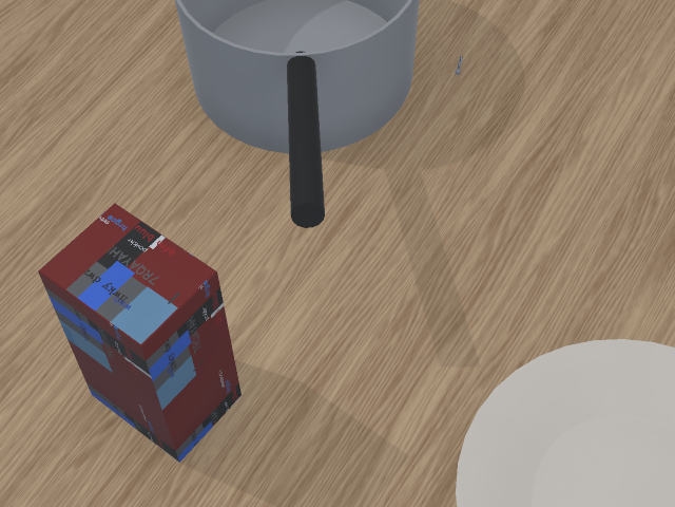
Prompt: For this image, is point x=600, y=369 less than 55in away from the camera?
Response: yes

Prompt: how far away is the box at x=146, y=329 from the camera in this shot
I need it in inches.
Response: 24.5

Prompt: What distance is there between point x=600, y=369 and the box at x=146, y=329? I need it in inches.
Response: 13.0

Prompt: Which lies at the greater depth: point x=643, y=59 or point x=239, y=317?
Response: point x=643, y=59

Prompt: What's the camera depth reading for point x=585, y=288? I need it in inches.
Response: 32.2

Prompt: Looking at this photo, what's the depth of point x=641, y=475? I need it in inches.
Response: 28.6

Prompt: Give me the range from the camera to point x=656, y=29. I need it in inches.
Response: 38.5

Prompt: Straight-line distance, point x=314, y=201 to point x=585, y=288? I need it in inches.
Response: 9.7

